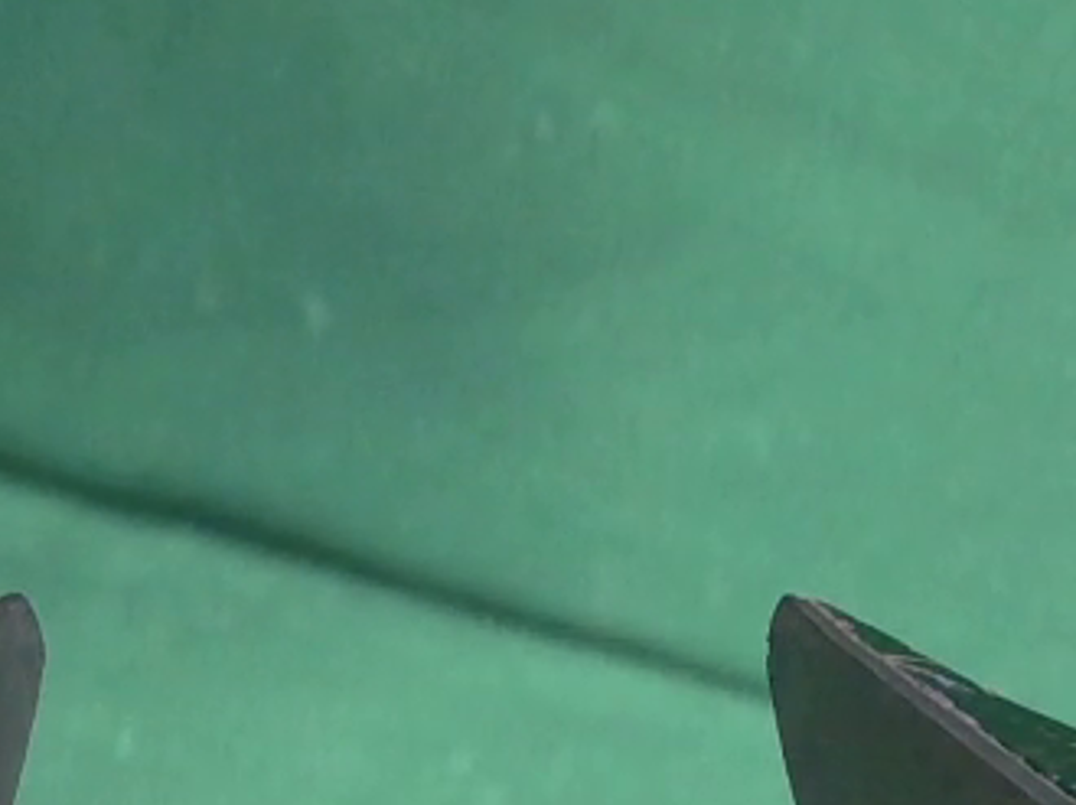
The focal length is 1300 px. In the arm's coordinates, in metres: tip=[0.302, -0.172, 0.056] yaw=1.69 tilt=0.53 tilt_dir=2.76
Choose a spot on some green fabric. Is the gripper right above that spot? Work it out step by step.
Green fabric: pixel (604, 158)
Spot straight below the gripper: (290, 466)
Gap right in the image ≈ 0.046 m
Gap up in the image ≈ 0.043 m
Image right, in the arm's axes = (cos(yaw), sin(yaw)) = (cos(1.69), sin(1.69)) = (-0.119, 0.993)
Image up, in the arm's axes = (-sin(yaw), cos(yaw)) = (-0.993, -0.119)
Move = gap right · image right + gap up · image up = 0.046 · (-0.119, 0.993) + 0.043 · (-0.993, -0.119) = (-0.048, 0.041) m
Goal = tip + move = (0.302, -0.172) + (-0.048, 0.041) = (0.254, -0.131) m
Distance to move = √((-0.048)² + 0.041²) = 0.063 m
Lined up (within 0.02 m)? 0.063 ≥ 0.02, so no
